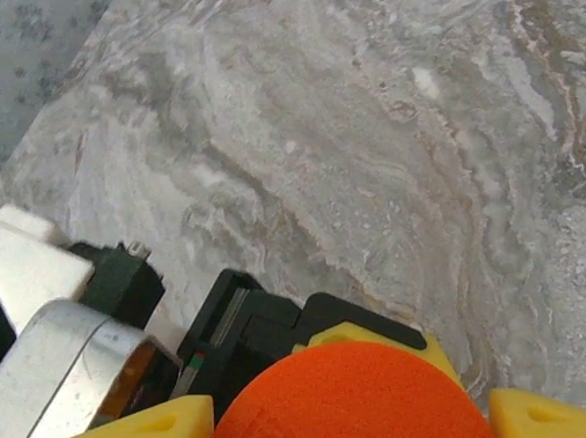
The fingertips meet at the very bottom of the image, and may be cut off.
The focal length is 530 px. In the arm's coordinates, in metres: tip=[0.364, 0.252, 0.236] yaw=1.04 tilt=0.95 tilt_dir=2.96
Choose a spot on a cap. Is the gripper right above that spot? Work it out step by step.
Cap: at (355, 429)
Going straight down, the gripper lands at: (348, 419)
Gap right in the image ≈ 0.007 m
Gap up in the image ≈ -0.003 m
Image right, in the arm's axes = (cos(yaw), sin(yaw)) = (cos(1.04), sin(1.04)) = (0.506, 0.862)
Image up, in the arm's axes = (-sin(yaw), cos(yaw)) = (-0.862, 0.506)
Move = gap right × image right + gap up × image up = 0.007 × (0.506, 0.862) + (-0.003) × (-0.862, 0.506) = (0.006, 0.005) m
Goal = tip + move = (0.364, 0.252) + (0.006, 0.005) = (0.370, 0.257) m
Distance to move = √(0.006² + 0.005²) = 0.008 m
Lined up (within 0.02 m)? 0.008 < 0.02, so yes
